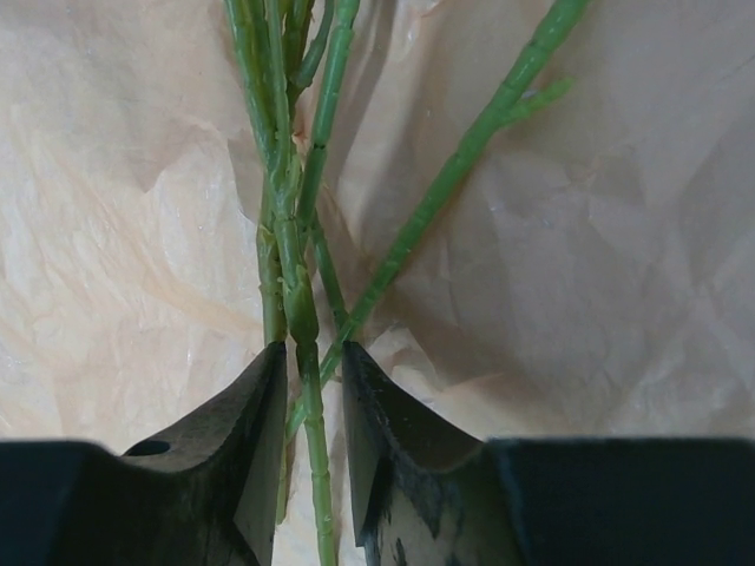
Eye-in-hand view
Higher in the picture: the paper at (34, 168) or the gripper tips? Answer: The paper at (34, 168).
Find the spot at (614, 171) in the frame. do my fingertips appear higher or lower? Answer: Lower.
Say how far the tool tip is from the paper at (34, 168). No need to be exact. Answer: Roughly 14cm.
